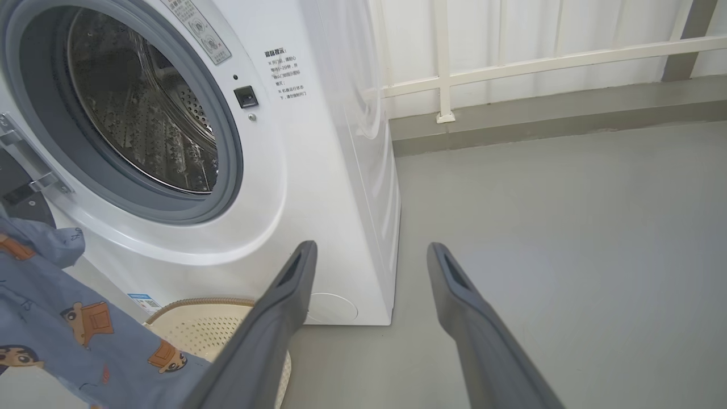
Query: how far past the point at x=188, y=163 is the point at x=546, y=74, depth-wise
Reply in plain English.
Result: Approximately 0.352 m.
Query: Which is closer to the camera if you compare the point at x=309, y=115 and the point at x=372, y=392? Reply in plain English.
Result: The point at x=309, y=115 is nearer the lens.
Query: Estimate the distance that separates the point at x=484, y=39 and the point at x=309, y=115. Reply in plain English.
Result: It's about 0.877 m.
Query: Camera-to-point at x=588, y=47 range? Reply in plain English.
Result: I'd estimate 0.869 m.
Query: If I'm looking through this camera, how far away is the point at x=494, y=236? Reply in plain English.
Result: Looks like 0.635 m.
Query: Quick check: how far is the point at x=588, y=47 from the point at x=188, y=163? Reply in plain English.
Result: About 1.218 m, straight-line.
Query: Depth estimate for the point at x=484, y=39, please. Reply in plain English.
Result: Approximately 0.897 m.
